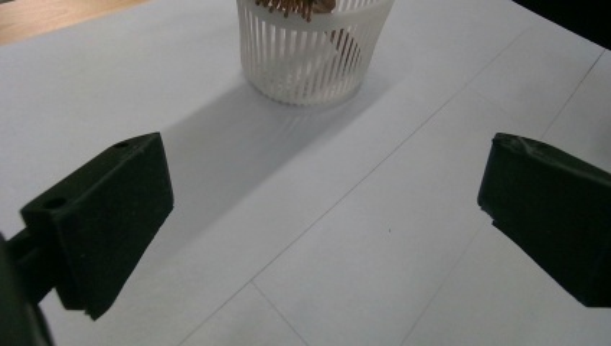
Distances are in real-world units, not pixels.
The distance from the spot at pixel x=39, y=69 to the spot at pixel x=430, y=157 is 34.6 cm.
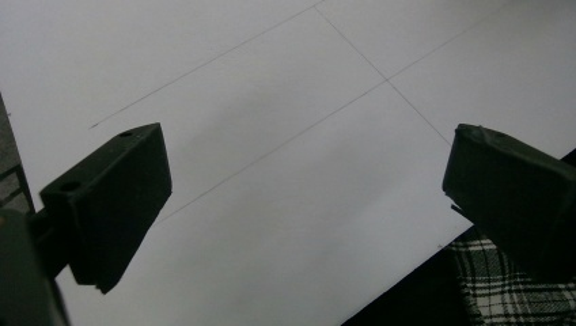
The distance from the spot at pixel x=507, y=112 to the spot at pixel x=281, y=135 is 15.4 cm.
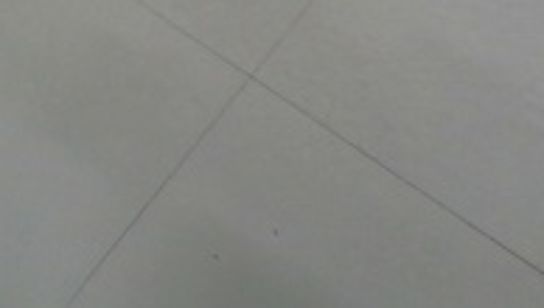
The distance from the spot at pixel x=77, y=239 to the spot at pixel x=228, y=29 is 8.2 cm.
